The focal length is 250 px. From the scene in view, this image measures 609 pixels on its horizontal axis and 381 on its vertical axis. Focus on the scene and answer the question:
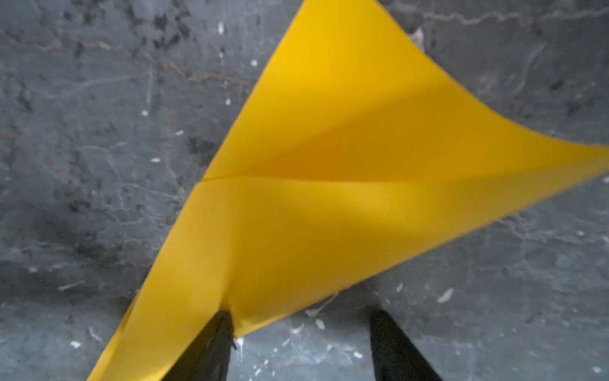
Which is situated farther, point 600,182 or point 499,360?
point 499,360

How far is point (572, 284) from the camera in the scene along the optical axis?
9.2 centimetres

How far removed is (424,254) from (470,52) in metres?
0.060

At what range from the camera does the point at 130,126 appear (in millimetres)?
74

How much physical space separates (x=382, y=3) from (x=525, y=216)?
0.077 meters

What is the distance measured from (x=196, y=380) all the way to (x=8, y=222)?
0.083m

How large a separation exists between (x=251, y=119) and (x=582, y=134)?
0.321 feet

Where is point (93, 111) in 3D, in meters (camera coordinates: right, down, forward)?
(-0.062, -0.022, 0.072)

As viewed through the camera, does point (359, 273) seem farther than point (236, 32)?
Yes

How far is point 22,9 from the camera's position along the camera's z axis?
64 millimetres

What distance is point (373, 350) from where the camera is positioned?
94mm

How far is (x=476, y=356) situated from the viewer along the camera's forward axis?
0.104 metres

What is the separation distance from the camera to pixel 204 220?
0.271 ft

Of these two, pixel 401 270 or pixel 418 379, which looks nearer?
pixel 418 379

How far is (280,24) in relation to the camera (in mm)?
65

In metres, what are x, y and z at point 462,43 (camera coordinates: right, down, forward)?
(0.043, -0.037, 0.067)

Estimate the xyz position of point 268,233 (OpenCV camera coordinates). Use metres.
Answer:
(-0.012, 0.013, 0.084)

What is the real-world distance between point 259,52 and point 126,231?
70 millimetres

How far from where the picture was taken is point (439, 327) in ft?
0.324

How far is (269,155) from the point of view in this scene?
75mm
